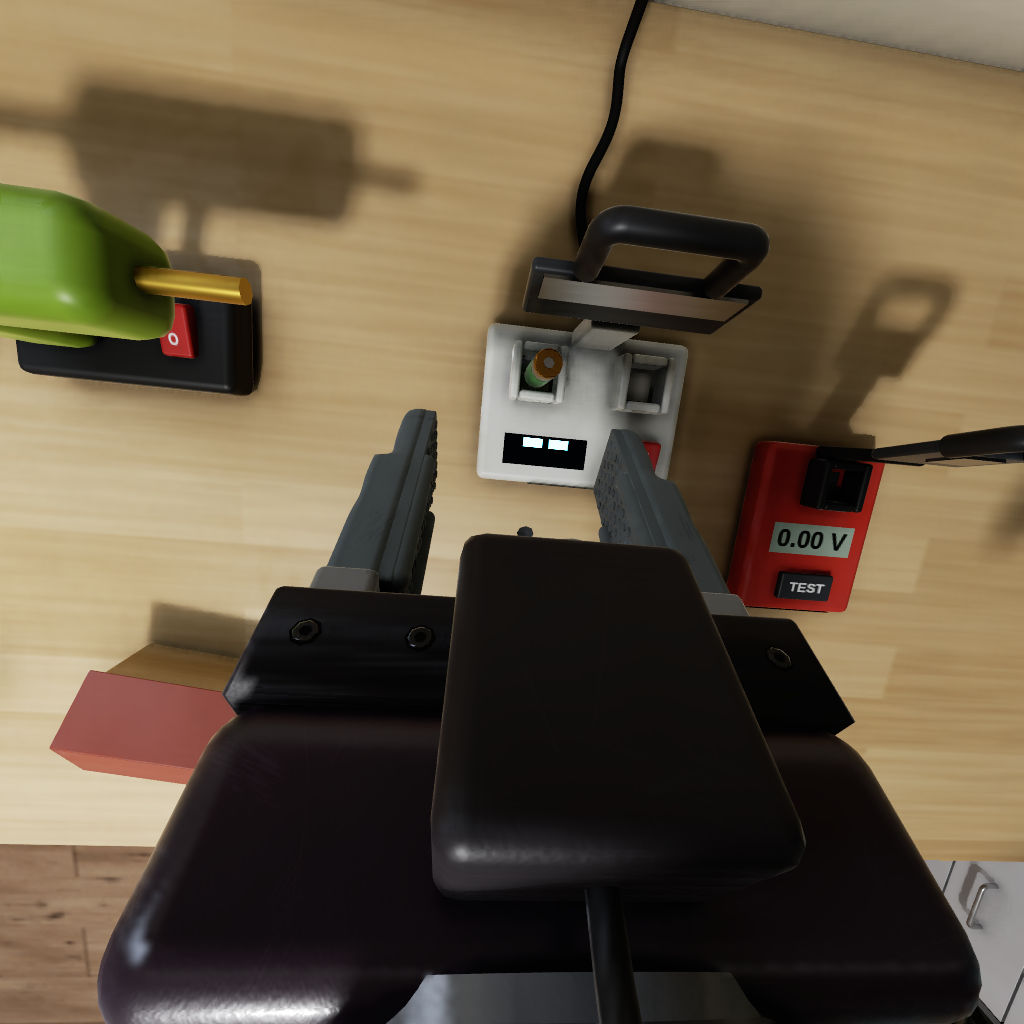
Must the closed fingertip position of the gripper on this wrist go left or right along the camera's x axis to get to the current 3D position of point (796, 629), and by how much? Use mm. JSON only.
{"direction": "right", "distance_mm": 49}

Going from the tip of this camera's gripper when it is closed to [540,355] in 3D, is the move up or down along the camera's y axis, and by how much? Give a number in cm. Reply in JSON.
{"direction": "up", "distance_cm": 5.1}

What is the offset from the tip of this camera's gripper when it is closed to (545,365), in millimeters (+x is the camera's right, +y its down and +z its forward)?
(12, -46, 40)

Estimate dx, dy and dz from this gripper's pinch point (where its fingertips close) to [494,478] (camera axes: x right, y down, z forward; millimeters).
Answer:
(-14, 2, 102)

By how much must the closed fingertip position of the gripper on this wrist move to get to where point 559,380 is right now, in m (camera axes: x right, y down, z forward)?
(0.023, -0.050, 0.074)

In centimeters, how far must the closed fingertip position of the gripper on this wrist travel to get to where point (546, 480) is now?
10.4

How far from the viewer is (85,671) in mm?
282

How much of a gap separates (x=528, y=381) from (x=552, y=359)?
0.139 feet

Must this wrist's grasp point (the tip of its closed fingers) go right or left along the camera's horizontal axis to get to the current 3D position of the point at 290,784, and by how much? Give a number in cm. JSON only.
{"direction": "left", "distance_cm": 3.0}

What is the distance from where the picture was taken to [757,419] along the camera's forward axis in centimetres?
27.8

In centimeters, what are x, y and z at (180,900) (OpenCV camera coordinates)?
(-3.3, 3.9, 4.2)

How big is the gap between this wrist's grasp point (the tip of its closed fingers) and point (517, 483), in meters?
0.119

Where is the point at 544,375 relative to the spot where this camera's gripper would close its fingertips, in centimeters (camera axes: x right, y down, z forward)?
(1.2, -4.2, 4.2)

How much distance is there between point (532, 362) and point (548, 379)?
1.1cm

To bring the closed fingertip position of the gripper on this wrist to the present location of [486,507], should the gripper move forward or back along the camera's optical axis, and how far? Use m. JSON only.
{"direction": "forward", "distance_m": 0.121}

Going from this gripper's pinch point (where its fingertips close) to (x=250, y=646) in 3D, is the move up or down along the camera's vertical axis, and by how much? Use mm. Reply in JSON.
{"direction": "down", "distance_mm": 42}

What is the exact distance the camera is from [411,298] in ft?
0.821

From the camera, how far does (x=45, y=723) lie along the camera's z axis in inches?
11.32

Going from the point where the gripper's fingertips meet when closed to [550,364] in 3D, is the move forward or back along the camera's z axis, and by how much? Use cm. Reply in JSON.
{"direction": "forward", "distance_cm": 4.0}
